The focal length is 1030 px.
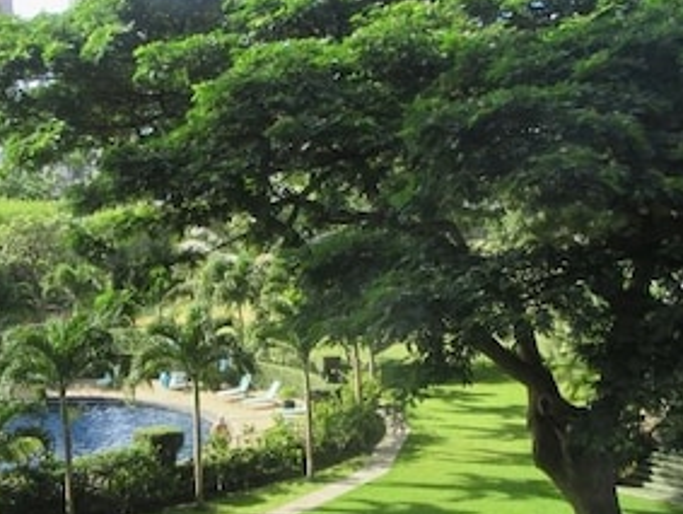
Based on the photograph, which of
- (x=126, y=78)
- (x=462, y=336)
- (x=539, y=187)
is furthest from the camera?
(x=126, y=78)

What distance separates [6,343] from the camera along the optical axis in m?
18.3

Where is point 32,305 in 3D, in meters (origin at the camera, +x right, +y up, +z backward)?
(-11.93, -1.88, -40.11)

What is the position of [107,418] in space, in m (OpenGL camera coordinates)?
(-7.45, -5.16, -32.83)

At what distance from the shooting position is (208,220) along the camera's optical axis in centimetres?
1375

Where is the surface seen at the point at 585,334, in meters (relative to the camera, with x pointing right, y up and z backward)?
(3.01, -0.95, -12.65)

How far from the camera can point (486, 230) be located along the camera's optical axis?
1353 centimetres

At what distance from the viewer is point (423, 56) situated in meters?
10.8

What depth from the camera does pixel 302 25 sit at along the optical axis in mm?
12780

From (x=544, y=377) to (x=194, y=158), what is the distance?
5.87 meters

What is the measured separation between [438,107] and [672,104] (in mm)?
2132

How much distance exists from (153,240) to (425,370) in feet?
18.7

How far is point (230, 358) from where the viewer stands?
2263 centimetres

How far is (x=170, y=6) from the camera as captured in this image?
13.9 meters

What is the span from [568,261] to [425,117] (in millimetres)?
2425

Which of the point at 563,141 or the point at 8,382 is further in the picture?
the point at 8,382

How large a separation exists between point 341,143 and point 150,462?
10464 millimetres

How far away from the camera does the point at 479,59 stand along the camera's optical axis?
10.1 meters

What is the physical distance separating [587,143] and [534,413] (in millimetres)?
6526

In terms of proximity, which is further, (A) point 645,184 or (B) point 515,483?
(B) point 515,483

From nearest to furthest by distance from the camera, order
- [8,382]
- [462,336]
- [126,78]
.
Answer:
[462,336] < [126,78] < [8,382]

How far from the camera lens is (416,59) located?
10.9 m

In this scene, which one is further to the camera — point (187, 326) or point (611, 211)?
point (187, 326)
